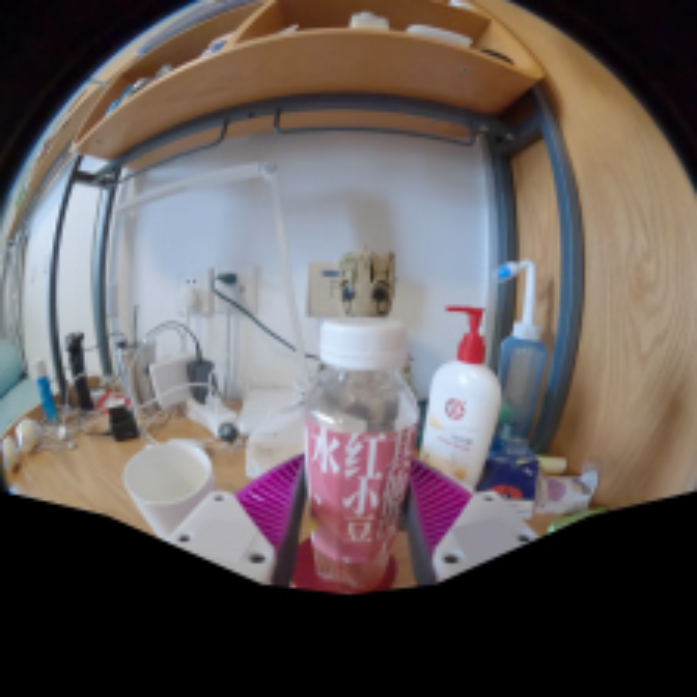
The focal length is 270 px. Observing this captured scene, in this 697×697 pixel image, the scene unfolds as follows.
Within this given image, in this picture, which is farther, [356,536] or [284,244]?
[284,244]

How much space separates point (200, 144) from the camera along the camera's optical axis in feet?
0.887

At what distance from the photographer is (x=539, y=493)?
0.208m

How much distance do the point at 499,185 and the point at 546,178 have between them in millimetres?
107

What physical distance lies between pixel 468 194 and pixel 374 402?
1.560 feet

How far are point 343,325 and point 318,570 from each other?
166 mm

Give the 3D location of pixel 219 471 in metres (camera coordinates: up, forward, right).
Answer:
(-0.149, 0.276, -0.156)

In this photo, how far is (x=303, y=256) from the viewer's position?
0.433 m

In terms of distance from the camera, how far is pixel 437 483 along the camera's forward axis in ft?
0.368

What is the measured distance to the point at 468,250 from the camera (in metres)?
0.431

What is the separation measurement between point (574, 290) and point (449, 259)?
23.9cm

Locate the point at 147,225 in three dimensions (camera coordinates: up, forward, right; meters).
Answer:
(0.258, 0.408, -0.426)

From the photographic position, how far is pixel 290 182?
1.318 ft

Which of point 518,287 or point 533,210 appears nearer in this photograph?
point 533,210

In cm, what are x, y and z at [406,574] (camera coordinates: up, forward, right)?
(-18.3, 15.7, 4.6)

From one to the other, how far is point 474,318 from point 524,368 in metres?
0.130

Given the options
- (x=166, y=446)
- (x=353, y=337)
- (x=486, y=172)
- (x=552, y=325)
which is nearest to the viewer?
(x=353, y=337)

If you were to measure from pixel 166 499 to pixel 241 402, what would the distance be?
1.011 ft

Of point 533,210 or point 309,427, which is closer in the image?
point 309,427

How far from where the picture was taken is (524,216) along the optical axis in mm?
348

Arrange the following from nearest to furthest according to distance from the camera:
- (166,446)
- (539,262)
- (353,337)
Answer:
(353,337), (166,446), (539,262)

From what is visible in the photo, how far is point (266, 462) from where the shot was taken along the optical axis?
252mm

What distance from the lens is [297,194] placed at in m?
0.408
